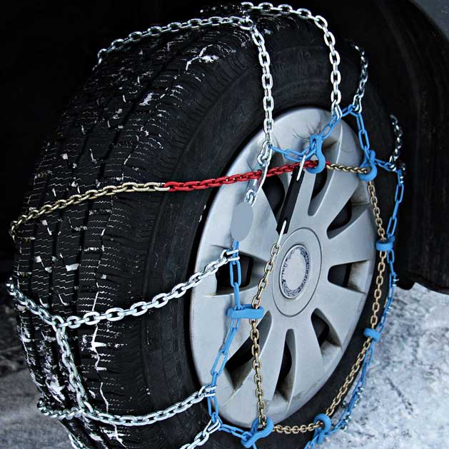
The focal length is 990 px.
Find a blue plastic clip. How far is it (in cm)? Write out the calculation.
Position in the image: (318, 153)
Endpoints: (317, 133), (318, 173)
Apparent span = √((318 − 317)² + (173 − 133)²) = 40 px
True span ≈ 5.2 cm
Depth = focal length × true span ÷ apparent span = 990 × 5.2 ÷ 40 = 128.7 cm
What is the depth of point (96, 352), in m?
1.169
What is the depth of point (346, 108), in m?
1.378
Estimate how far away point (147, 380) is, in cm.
119.6
